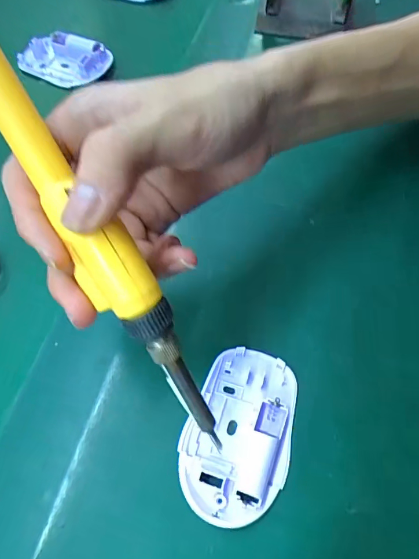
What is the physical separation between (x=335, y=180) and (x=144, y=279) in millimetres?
228

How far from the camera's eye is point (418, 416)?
24.8cm

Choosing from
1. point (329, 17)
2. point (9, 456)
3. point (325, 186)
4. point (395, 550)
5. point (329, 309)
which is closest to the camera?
point (395, 550)

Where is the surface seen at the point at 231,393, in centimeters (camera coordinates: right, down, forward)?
(1.4, 7.2, 24.9)

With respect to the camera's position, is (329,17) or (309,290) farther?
(329,17)

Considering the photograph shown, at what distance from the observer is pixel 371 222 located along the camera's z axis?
319mm

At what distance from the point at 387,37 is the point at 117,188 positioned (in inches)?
7.93

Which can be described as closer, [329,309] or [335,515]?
[335,515]

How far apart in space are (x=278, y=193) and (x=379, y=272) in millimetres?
99

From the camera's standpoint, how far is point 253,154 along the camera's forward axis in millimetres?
201

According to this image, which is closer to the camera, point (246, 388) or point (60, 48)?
point (246, 388)

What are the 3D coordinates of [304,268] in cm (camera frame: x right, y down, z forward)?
(7.3, -0.9, 30.3)

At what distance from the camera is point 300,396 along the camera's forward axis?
9.94 inches

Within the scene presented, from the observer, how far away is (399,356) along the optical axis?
0.271 metres

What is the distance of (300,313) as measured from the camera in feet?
0.938

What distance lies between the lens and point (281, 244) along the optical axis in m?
0.307

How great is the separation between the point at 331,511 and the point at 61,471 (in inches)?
6.16

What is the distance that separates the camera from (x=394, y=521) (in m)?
0.221

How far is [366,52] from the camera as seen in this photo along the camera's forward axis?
22.3cm

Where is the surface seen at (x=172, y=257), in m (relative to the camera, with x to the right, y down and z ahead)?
(-0.016, -0.009, 0.168)

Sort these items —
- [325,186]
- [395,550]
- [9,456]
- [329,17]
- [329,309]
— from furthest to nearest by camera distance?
[329,17]
[325,186]
[329,309]
[9,456]
[395,550]

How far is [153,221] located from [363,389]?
0.565 feet

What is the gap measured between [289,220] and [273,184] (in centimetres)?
3.0
